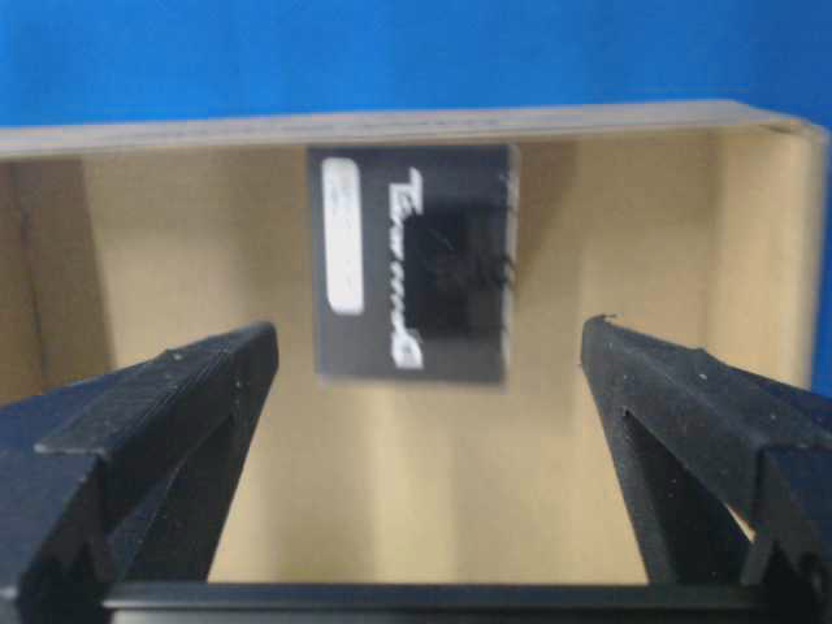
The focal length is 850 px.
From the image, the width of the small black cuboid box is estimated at 5cm.
